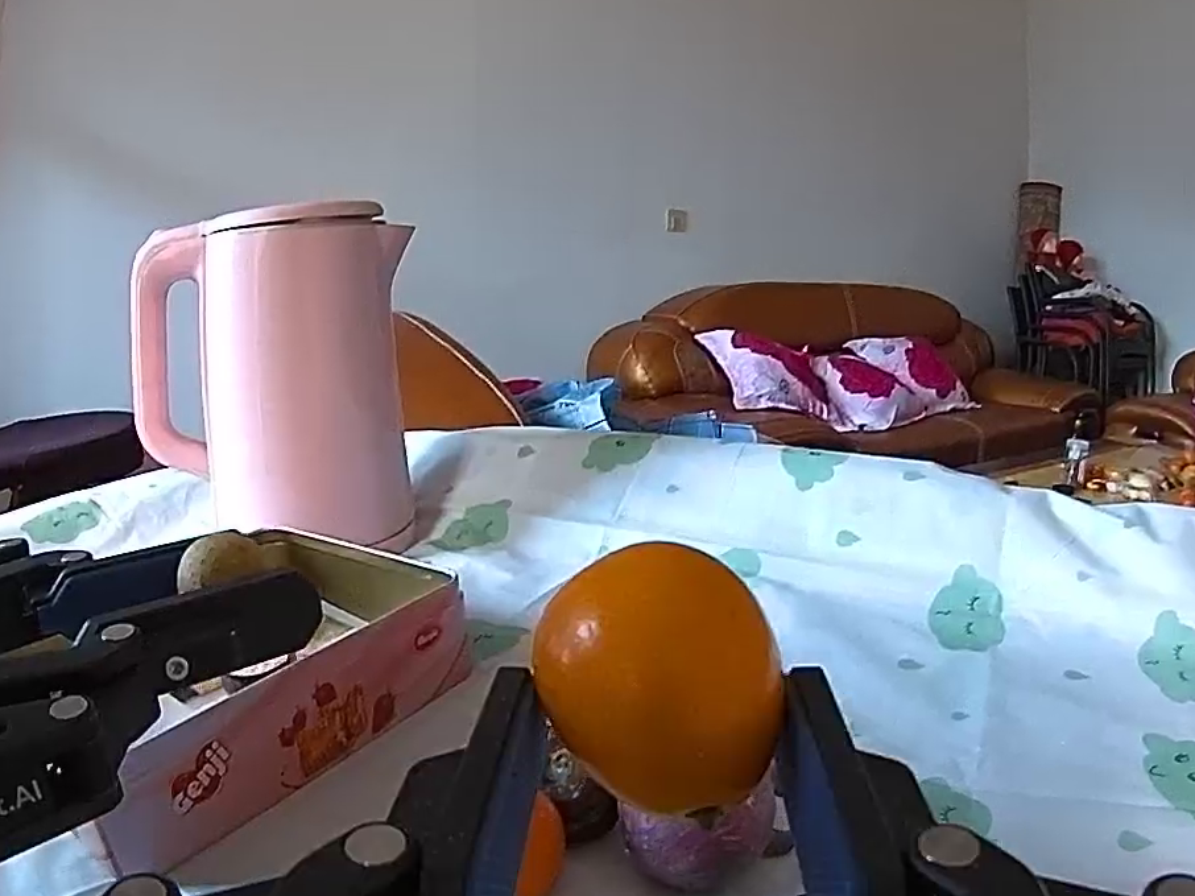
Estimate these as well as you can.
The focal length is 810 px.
width of the small orange at (654,647) (cm): 3.3
camera proximity the small orange at (654,647) vs the pink tin box: small orange
